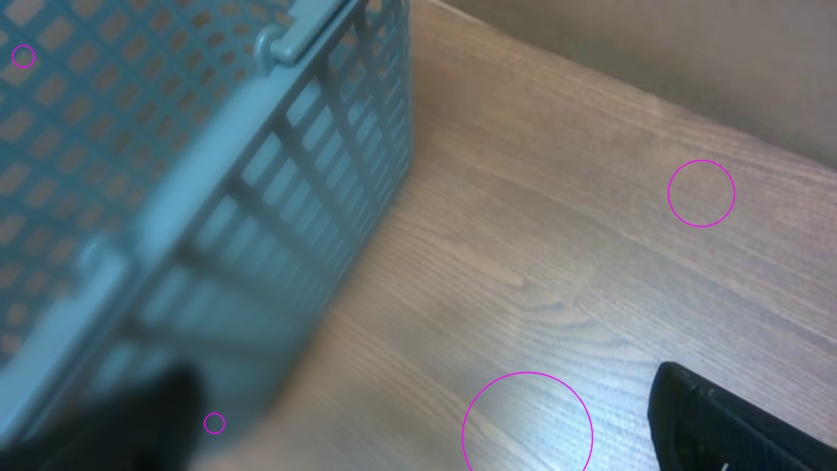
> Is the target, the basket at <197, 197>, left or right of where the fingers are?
left
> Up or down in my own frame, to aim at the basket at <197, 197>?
up
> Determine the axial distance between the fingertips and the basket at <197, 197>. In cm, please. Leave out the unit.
7.2
